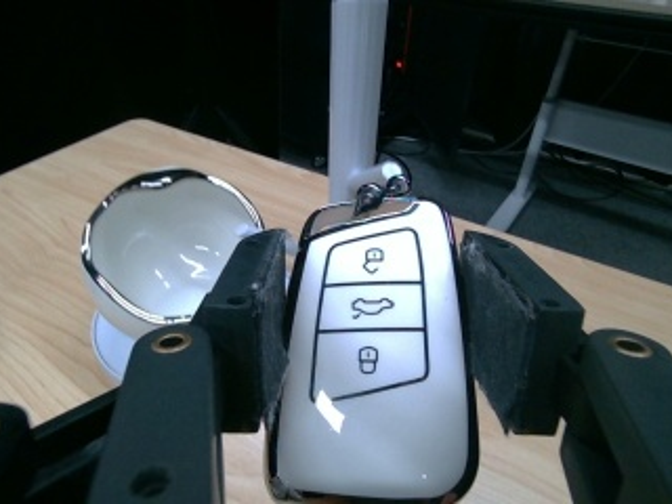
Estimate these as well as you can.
Depth-wise, the bowl @ (166, 246) exceeds the white car key fob @ (374, 368) by 0.284m.
Depth-wise, the spot at pixel (402, 263) exceeds the spot at pixel (568, 337) by 0.029m.
Depth-wise, the spot at pixel (475, 206) exceeds the spot at pixel (540, 313) by 1.607m.
Depth-wise, the spot at pixel (17, 295) exceeds the spot at pixel (259, 259) by 0.325m.
The spot at pixel (404, 141) sits 2.032m from the camera.
The white car key fob @ (374, 368) and the spot at pixel (475, 206) are 1.680m apart.
